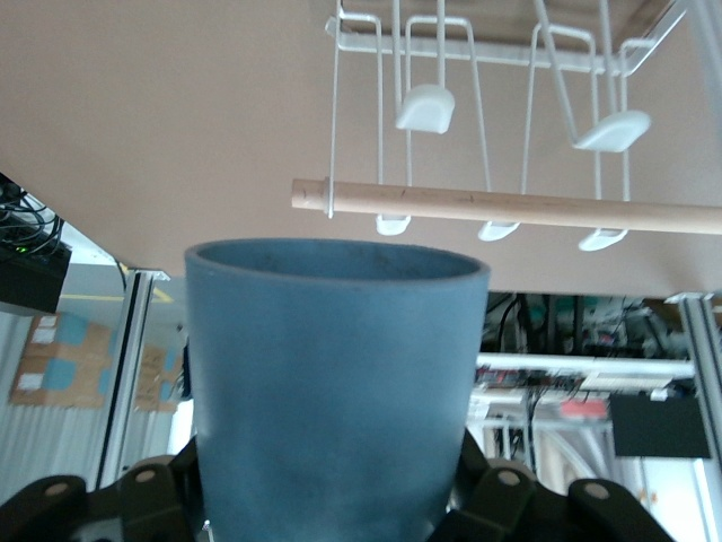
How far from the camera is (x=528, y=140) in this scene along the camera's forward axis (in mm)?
424

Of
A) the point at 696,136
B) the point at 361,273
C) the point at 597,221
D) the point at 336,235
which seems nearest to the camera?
the point at 361,273

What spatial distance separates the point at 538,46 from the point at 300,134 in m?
0.227

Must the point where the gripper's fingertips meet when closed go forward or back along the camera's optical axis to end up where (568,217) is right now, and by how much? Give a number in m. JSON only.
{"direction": "forward", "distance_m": 0.046}

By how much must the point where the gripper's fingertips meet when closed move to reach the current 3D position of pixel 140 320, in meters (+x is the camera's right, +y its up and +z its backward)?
(-0.421, -0.023, -0.674)

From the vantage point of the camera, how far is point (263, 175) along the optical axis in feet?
1.682

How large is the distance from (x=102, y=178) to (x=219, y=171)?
0.504 ft

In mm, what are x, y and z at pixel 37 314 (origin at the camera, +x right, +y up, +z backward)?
(-562, -66, -745)

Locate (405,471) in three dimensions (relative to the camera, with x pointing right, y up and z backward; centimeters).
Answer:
(0.9, -4.4, -9.8)

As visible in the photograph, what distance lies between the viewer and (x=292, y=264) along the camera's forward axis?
145mm

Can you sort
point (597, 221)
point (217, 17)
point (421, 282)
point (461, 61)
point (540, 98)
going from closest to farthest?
point (421, 282)
point (597, 221)
point (217, 17)
point (461, 61)
point (540, 98)

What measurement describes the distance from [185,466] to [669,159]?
53.2 cm

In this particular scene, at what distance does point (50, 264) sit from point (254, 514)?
828mm

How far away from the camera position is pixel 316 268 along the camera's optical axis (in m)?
0.147

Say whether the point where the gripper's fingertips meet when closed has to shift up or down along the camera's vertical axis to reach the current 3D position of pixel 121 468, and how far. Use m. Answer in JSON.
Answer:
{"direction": "down", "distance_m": 0.273}

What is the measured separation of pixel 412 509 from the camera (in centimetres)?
10.2

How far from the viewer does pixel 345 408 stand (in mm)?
89

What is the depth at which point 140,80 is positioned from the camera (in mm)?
371

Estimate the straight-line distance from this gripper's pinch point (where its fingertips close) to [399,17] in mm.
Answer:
281

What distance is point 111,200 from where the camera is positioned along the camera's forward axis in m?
0.582

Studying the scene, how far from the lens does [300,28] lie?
0.318 metres

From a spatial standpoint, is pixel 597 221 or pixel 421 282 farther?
pixel 597 221

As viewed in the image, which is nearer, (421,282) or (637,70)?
(421,282)

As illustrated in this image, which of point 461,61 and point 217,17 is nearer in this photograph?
point 217,17

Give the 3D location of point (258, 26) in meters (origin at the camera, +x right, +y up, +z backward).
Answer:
(-0.077, 0.182, -0.317)

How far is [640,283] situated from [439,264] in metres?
0.879

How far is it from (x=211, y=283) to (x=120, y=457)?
836 millimetres
